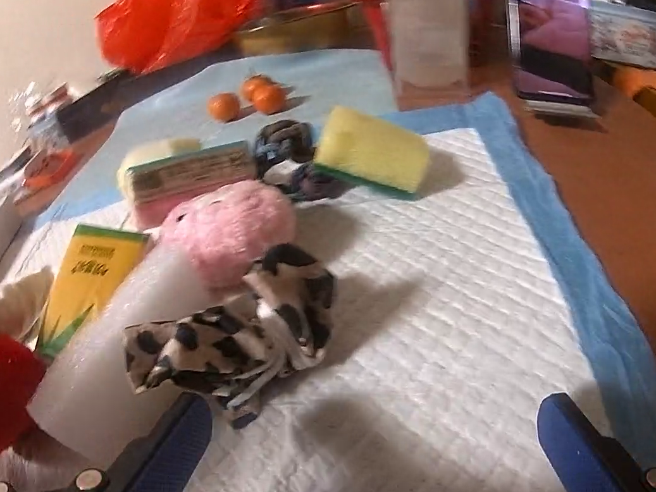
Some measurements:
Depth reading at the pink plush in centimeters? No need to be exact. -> The pink plush appears at a camera distance of 16 cm.
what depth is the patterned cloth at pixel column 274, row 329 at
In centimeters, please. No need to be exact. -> The patterned cloth at pixel column 274, row 329 lies at roughly 14 cm from the camera.
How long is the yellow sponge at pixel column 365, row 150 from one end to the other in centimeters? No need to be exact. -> The longest measurement of the yellow sponge at pixel column 365, row 150 is around 6 cm.
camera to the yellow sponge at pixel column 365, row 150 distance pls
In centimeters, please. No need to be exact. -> Looking through the camera, the yellow sponge at pixel column 365, row 150 is about 20 cm away.
